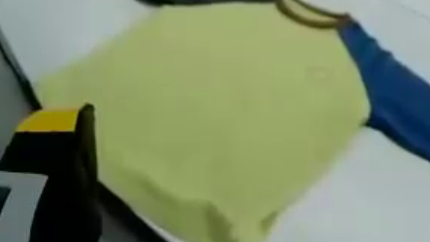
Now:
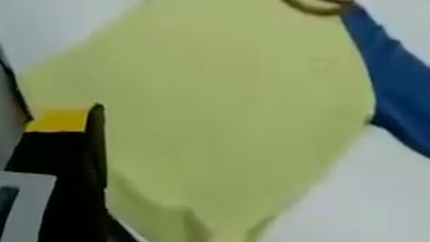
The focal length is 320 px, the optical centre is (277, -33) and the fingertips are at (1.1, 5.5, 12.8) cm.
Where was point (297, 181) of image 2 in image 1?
[302, 178]
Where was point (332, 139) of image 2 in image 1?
[331, 142]
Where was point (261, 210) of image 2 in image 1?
[269, 205]
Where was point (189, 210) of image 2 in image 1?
[210, 204]
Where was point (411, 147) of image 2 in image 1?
[405, 147]
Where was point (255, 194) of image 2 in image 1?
[266, 189]
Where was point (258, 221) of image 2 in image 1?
[268, 214]
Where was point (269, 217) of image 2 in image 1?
[276, 210]
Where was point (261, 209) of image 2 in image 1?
[268, 204]
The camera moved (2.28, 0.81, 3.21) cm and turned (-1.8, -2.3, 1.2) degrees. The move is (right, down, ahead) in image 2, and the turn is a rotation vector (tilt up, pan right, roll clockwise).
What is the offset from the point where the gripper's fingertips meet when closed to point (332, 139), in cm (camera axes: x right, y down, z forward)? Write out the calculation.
In image 1: (331, 142)
Lens distortion: too large to triangulate
Depth ≈ 28.7 cm
Right of the camera ≈ 5.6 cm
Down from the camera ≈ 17.4 cm
From the fingertips = (right, down, depth) − fingertips = (5.6, 17.4, 28.7) − (1.1, 5.5, 12.8) = (4.5, 11.9, 15.9) cm
Would closing now pinch that exact spot? no
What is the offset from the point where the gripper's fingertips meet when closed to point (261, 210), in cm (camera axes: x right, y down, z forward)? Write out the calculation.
In image 1: (269, 205)
Lens distortion: too large to triangulate
Depth ≈ 21.1 cm
Right of the camera ≈ -1.3 cm
Down from the camera ≈ 20.3 cm
From the fingertips = (right, down, depth) − fingertips = (-1.3, 20.3, 21.1) − (1.1, 5.5, 12.8) = (-2.4, 14.8, 8.3) cm
Would closing now pinch that exact spot? no
